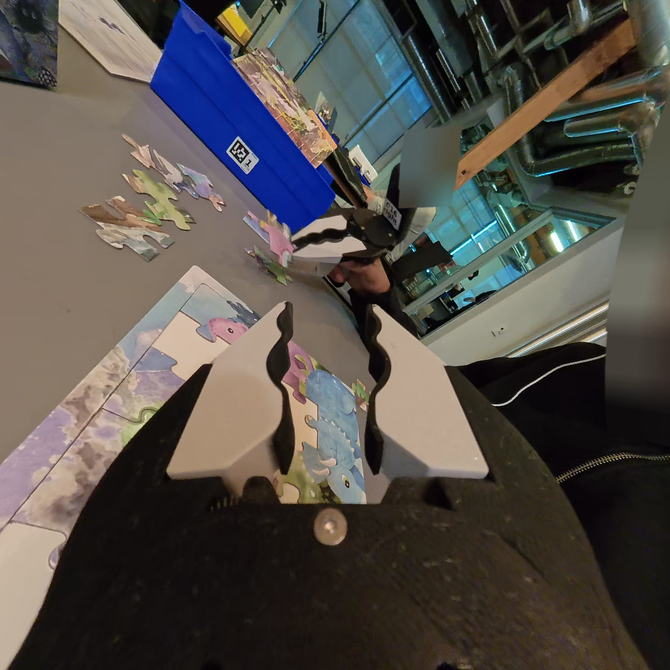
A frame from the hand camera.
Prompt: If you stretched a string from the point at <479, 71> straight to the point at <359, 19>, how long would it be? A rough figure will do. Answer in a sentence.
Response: The segment joining the point at <479, 71> and the point at <359, 19> has a length of 103 inches.

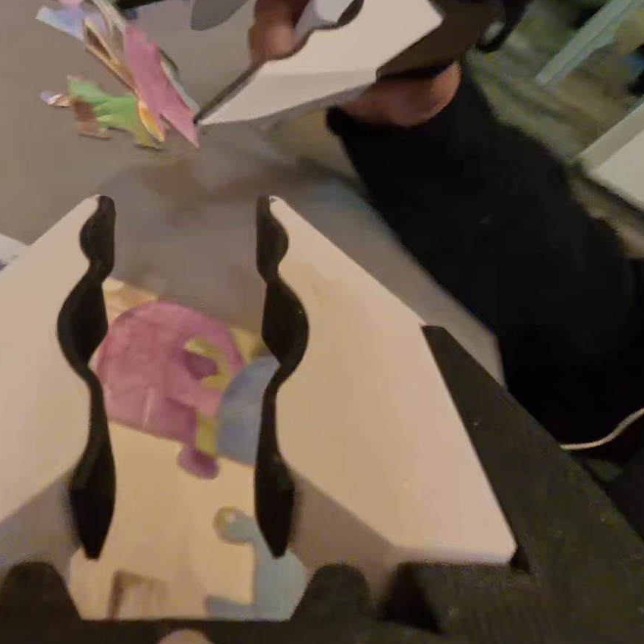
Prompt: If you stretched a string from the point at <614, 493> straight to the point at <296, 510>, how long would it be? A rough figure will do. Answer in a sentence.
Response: The segment joining the point at <614, 493> and the point at <296, 510> has a length of 11 inches.

